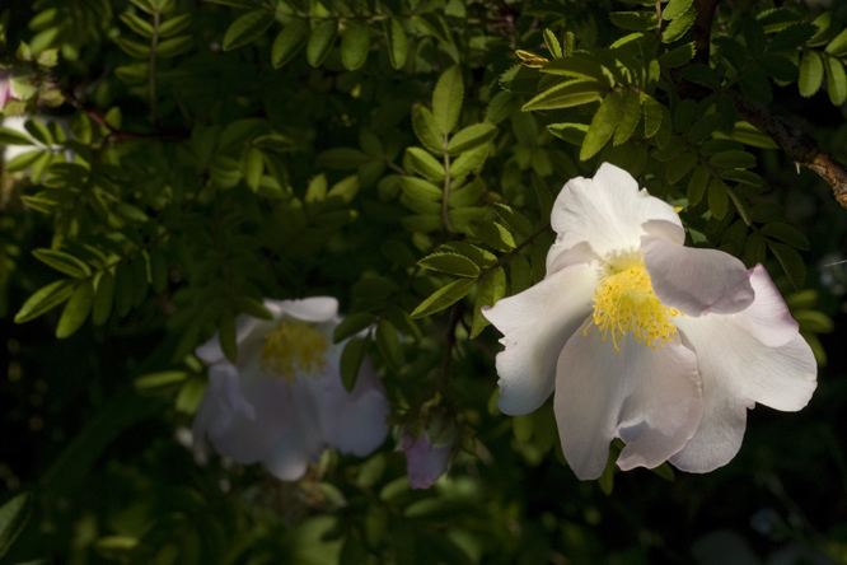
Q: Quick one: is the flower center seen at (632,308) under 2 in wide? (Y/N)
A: Y
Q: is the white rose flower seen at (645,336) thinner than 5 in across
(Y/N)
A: Y
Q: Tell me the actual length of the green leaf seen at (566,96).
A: 0.7 in
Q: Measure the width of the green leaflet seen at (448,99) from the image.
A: 0.3 in
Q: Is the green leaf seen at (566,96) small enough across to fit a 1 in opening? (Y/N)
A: Y
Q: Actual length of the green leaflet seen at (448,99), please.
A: 0.7 in
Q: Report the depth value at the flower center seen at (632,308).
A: 11.4 in
